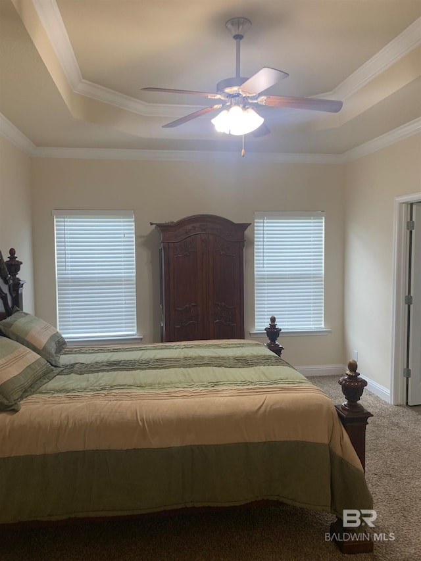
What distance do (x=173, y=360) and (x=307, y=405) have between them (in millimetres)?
1069

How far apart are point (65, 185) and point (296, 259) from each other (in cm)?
294

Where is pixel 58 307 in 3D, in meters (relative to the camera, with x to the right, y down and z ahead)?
(-1.79, 0.32, 4.53)

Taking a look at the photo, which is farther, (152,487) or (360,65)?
(360,65)

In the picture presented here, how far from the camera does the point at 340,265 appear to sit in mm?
5004

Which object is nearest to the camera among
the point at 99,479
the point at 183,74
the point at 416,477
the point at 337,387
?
the point at 99,479

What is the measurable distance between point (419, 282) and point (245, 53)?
8.99 feet

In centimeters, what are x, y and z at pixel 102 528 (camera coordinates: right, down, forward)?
(-61, 140, 217)

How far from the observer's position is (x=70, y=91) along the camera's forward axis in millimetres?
3229

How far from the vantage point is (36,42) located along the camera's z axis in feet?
7.45

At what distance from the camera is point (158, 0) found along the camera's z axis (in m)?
2.27

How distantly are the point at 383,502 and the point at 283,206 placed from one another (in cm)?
337

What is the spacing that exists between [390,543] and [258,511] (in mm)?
721

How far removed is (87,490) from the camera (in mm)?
1849

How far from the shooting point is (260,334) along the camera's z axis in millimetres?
4844

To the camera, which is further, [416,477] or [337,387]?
[337,387]

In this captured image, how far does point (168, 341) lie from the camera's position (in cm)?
420

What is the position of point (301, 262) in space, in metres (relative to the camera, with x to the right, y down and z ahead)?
(1.17, -0.24, 4.94)

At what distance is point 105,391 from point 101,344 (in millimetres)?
2515

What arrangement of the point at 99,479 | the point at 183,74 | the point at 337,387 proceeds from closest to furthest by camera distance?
the point at 99,479, the point at 183,74, the point at 337,387

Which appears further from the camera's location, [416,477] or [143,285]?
[143,285]

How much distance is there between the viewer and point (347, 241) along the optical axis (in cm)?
490

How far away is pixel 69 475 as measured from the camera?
184cm
